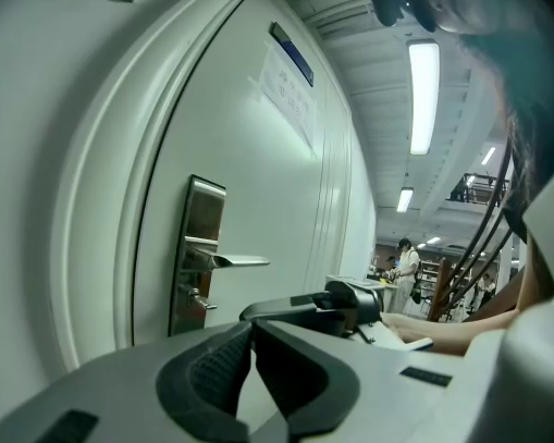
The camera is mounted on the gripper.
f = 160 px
pixel (158, 133) compared to the key near (199, 300), nearer ... pixel (158, 133)
pixel (371, 327) depth ... 5.0 inches
pixel (337, 112) observed depth ... 34.3 inches
pixel (209, 320) depth (from camera) ... 10.5 inches
depth at pixel (111, 282) ... 5.4 inches
pixel (327, 225) camera distance ... 29.3 inches
pixel (169, 105) range from camera ... 7.8 inches
